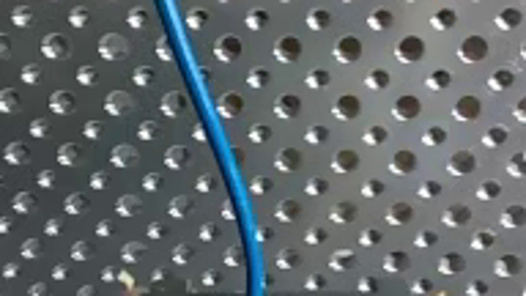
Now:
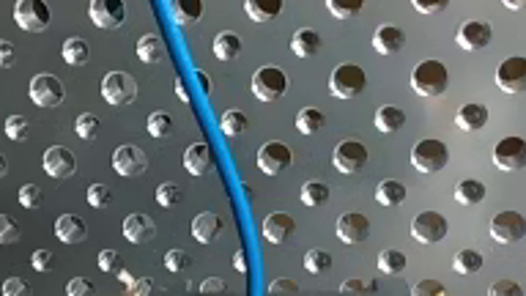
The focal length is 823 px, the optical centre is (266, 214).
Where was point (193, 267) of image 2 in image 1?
[167, 186]
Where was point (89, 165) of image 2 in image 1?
[88, 103]
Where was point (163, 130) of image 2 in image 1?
[147, 77]
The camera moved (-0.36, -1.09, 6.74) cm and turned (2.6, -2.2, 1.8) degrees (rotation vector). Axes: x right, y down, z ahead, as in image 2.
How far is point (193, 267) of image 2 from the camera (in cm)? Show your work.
In image 1: (167, 186)
Lens distortion: small
Without the rotation = (167, 186) rotated by (-2.6, 2.2, -1.8) degrees = (199, 226)
Parallax in y = 226 - 267 = -41 px
Pixels from centre = 226 - 214 = 12 px
Depth = (focal length * move down - pixels from centre * move ahead) / parallax = (823 * (-1.09) - 12 * 6.74) / (-41) = (-897.07 - 80.88) / (-41) = -977.95 / (-41) = 23.9 cm
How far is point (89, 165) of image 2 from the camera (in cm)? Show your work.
In image 1: (88, 103)
Lens distortion: small
Without the rotation = (88, 103) rotated by (-2.6, 2.2, -1.8) degrees = (119, 147)
Parallax in x = 119 - 89 = 30 px
Pixels from centre = 119 - 266 = -147 px
Depth = (focal length * move right - pixels from centre * move ahead) / parallax = (823 * (-0.36) - (-147) * 6.74) / 30 = (-296.28 - (-990.78)) / 30 = 694.5 / 30 = 23.1 cm
